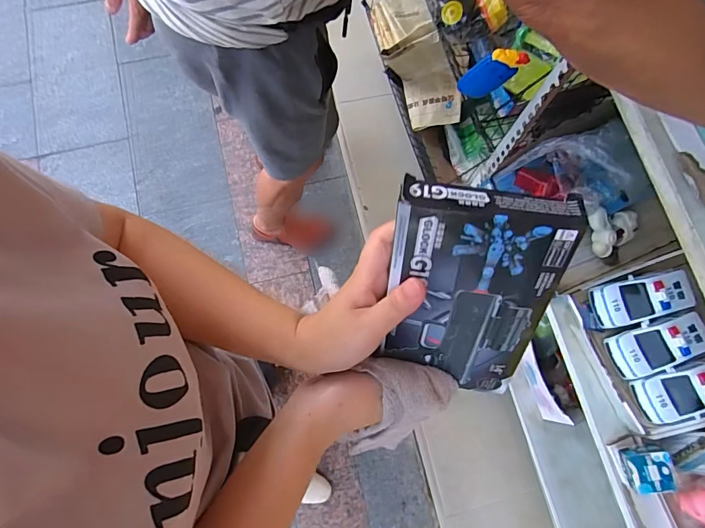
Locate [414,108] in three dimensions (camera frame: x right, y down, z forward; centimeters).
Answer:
(16.8, -42.6, 117.3)

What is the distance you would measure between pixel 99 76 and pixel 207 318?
168.4 centimetres

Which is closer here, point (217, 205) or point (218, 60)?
point (218, 60)

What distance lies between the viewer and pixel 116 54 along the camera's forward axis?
5.286 ft

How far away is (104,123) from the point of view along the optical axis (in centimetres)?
155.3

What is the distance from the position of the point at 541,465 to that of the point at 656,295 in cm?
53.2

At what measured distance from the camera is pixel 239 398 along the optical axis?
1.358ft

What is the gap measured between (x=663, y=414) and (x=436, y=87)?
2.936 feet

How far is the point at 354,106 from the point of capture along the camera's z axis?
138.7 centimetres

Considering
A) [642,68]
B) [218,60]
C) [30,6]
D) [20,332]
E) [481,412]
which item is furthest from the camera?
[30,6]

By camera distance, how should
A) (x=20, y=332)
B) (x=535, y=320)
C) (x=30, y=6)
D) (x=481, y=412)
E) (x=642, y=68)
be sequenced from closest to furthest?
1. (x=20, y=332)
2. (x=535, y=320)
3. (x=642, y=68)
4. (x=481, y=412)
5. (x=30, y=6)

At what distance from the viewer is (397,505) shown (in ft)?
4.183

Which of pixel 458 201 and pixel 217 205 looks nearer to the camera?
pixel 458 201

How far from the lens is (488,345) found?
0.319 metres

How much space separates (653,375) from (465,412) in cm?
52.8

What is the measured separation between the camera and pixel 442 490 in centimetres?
111.7

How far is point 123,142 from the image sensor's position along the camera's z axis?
1.528 m

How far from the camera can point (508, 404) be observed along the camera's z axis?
1.136 meters

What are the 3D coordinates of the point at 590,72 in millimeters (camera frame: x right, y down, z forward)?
(194, -155, 349)

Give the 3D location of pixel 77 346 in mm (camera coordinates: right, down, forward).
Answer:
(-129, 39, 202)

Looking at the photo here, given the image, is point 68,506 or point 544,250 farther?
point 544,250

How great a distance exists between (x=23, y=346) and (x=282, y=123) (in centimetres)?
58.8

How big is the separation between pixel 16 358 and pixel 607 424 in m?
0.869
